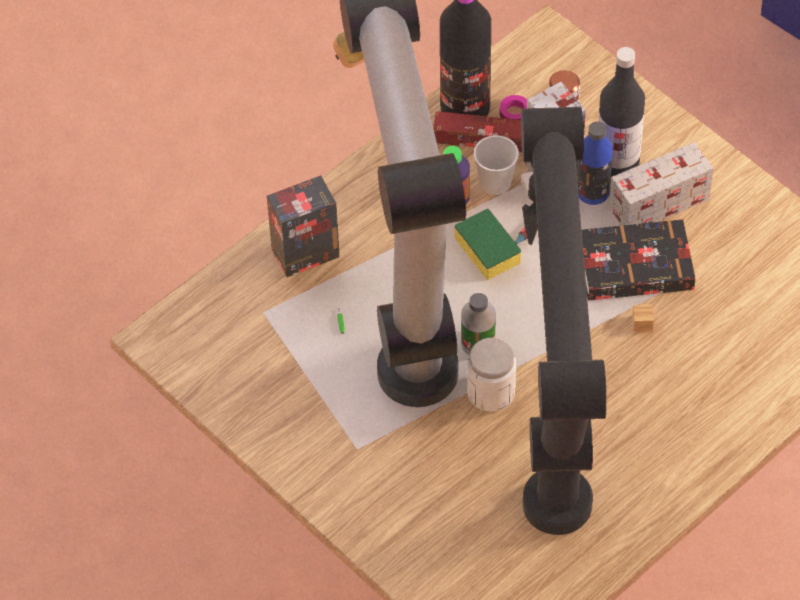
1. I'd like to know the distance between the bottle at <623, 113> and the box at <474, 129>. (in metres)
Roughly 0.3 metres in a straight line.
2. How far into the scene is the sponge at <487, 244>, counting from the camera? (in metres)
Close to 4.7 metres.
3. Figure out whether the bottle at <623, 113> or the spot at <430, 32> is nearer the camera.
Going with the bottle at <623, 113>.
